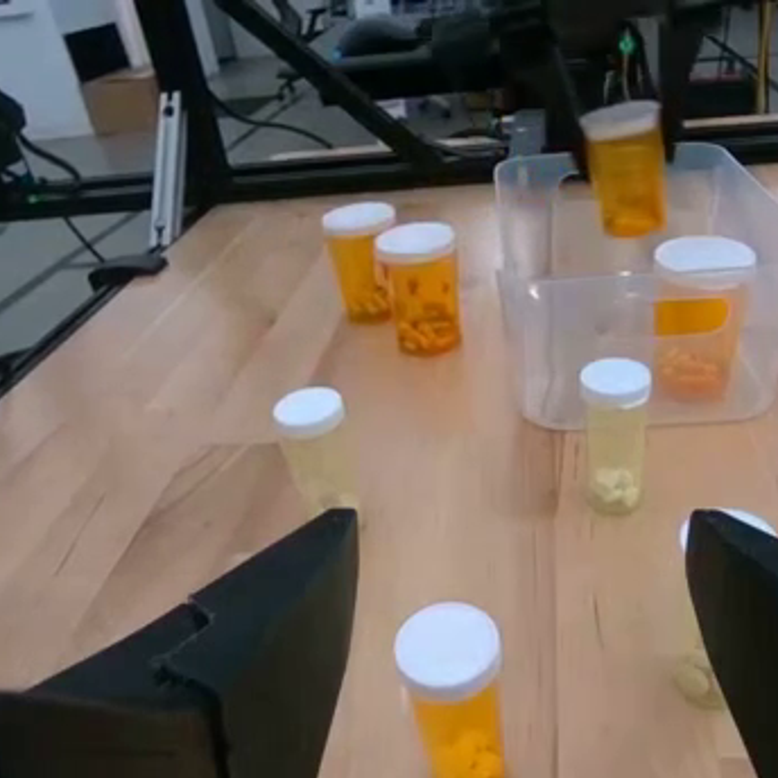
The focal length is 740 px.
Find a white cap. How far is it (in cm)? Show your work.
Position in the image: (446, 645)
Endpoints: (394, 652), (500, 652)
Size in pixels = 500 - 394 = 106 px
Physical size ≈ 2.5 cm
Depth = focal length × physical size / size in pixels = 740 × 2.5 / 106 = 17.5 cm
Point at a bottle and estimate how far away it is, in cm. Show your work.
Position in the image: (616, 381)
Endpoints: (615, 358), (615, 512)
Size in pixels = 512 - 358 = 154 px
Physical size ≈ 6.1 cm
Depth = focal length × physical size / size in pixels = 740 × 6.1 / 154 = 29.3 cm
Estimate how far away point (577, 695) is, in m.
0.225
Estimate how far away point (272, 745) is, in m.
0.070
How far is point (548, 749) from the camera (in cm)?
21.1
